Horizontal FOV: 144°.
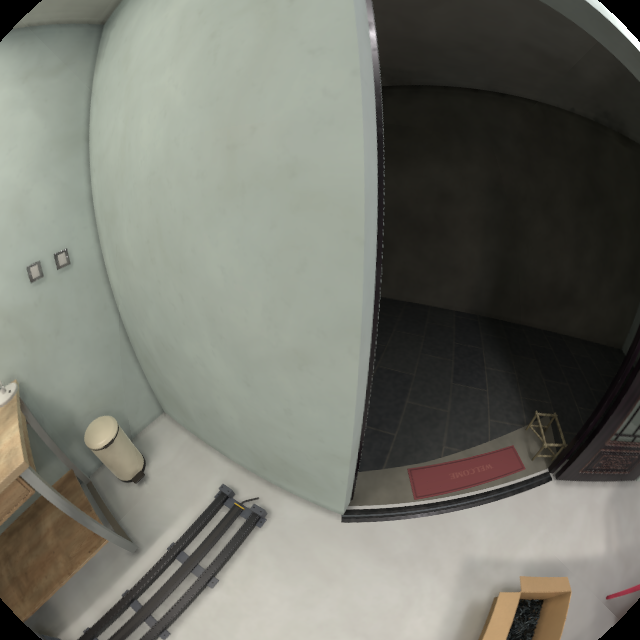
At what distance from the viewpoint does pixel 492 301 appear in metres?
2.579

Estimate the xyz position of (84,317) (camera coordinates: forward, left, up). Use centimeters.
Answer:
(97.3, 128.2, 1.4)

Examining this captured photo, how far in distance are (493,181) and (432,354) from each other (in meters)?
1.982

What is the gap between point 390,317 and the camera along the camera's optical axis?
2.759 m

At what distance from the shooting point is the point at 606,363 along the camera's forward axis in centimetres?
158.2

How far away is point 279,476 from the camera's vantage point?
3.433 ft

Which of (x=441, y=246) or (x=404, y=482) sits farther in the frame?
(x=441, y=246)

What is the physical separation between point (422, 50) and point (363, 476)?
122.64 inches

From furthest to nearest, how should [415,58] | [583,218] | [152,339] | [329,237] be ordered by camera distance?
[583,218], [415,58], [152,339], [329,237]

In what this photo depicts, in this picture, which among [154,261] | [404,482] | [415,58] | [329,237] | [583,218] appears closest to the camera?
[329,237]

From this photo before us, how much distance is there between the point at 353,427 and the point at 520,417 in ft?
5.225

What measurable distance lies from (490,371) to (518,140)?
95.71 inches

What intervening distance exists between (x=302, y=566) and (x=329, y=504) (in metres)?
0.340

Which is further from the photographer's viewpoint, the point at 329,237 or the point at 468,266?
the point at 468,266

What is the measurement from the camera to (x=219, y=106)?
1.278 feet

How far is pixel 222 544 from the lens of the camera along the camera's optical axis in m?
0.813

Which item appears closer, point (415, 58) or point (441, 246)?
point (415, 58)

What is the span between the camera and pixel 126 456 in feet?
3.271

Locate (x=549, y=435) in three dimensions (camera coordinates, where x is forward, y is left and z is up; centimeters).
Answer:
(114.1, -160.6, -80.8)

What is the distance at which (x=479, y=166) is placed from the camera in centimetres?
200.6

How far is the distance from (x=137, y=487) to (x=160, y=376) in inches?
28.52

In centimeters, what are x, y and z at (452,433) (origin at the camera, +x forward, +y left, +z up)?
(135.9, -83.9, -71.9)

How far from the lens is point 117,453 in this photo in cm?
94.1
